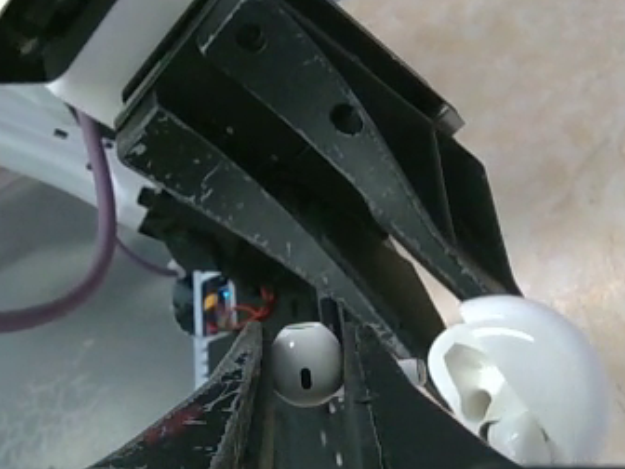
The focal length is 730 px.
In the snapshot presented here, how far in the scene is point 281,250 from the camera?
20.5cm

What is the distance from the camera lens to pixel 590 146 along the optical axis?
1.630ft

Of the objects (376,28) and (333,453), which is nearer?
(333,453)

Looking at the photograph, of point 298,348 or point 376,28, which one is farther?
point 376,28

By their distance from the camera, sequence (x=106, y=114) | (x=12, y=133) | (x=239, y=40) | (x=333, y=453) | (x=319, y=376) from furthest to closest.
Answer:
1. (x=333, y=453)
2. (x=12, y=133)
3. (x=106, y=114)
4. (x=239, y=40)
5. (x=319, y=376)

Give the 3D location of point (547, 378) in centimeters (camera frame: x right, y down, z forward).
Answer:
(5.1, 3.1, 15.6)

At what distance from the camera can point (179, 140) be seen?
0.655ft

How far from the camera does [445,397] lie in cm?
17.9

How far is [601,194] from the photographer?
0.48m

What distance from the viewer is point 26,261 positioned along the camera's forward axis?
784 mm

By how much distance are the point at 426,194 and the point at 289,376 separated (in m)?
0.08

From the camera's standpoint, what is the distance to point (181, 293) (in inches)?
25.22

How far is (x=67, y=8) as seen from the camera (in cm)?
18.6

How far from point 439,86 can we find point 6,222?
52.7 cm

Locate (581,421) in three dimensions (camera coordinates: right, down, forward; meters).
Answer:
(0.058, 0.040, 0.155)

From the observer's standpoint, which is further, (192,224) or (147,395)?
(147,395)

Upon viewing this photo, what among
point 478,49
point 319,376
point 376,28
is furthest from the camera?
point 376,28

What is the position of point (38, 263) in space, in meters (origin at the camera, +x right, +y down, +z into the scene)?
(-0.287, 0.030, 0.772)

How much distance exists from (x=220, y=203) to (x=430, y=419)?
12.5 centimetres

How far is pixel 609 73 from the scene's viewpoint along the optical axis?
0.51 metres

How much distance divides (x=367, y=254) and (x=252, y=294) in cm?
38.4

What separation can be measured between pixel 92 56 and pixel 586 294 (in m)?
0.35

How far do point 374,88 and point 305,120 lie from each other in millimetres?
30
